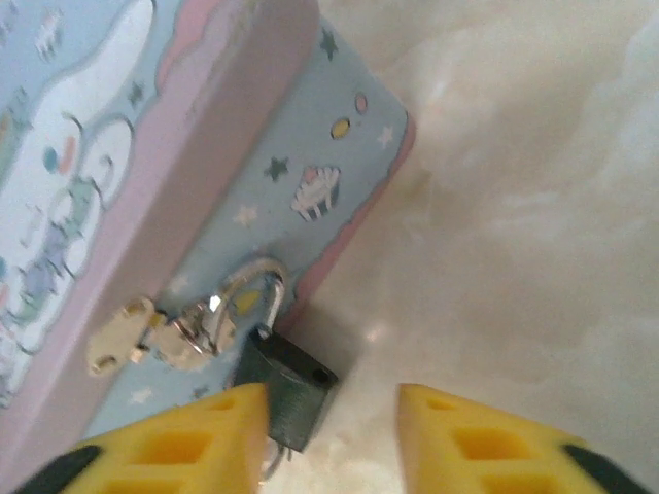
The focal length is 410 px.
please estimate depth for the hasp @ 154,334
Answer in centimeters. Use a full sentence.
The photo places the hasp @ 154,334 at a depth of 10.0 cm.
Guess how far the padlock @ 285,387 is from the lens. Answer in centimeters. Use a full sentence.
Along the camera's viewing axis, the padlock @ 285,387 is 11.9 cm out.
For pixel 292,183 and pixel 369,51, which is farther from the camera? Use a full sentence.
Seen from the camera, of pixel 292,183 and pixel 369,51 the further one is pixel 369,51.
